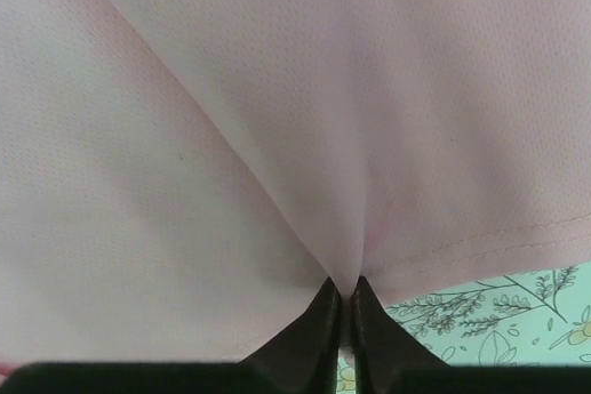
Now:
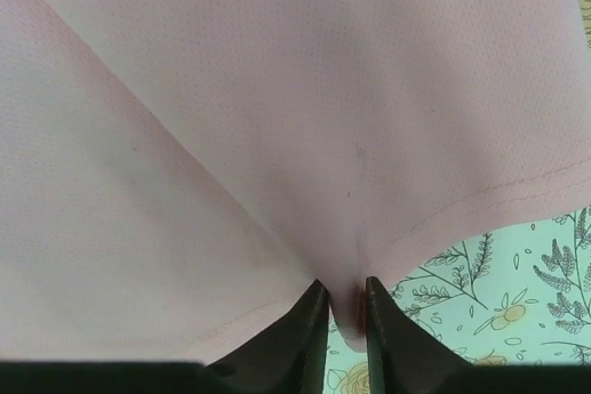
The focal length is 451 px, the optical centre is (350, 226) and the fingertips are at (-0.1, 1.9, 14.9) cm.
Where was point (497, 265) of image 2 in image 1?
[583, 276]
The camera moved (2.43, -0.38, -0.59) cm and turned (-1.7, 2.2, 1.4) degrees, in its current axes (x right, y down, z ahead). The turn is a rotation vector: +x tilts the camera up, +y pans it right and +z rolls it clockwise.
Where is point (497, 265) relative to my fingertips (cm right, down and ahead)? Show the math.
In image 1: (583, 276)
Lens distortion: small
Without the rotation = (583, 276) rotated by (1.7, -2.2, -1.4) degrees = (562, 256)
Disparity in x = 562 - 497 = 65 px
Pixels from centre = 562 - 350 = 212 px
Depth = (focal length * move right - pixels from centre * move ahead) / disparity = (451 * 2.43 - 212 * (-0.59)) / 65 = (1095.93 - (-125.08)) / 65 = 1221.01 / 65 = 18.8 cm
Right of the camera = (x - centre x) * depth / focal length = (497 - 350) * 18.8 / 451 = 6.1 cm
Down from the camera = (y - centre y) * depth / focal length = (265 - 226) * 18.8 / 451 = 1.6 cm
From the fingertips = (right, down, depth) - fingertips = (6.1, 1.6, 18.8) - (-0.1, 1.9, 14.9) = (6.2, -0.3, 3.9) cm
Between the fingers? no
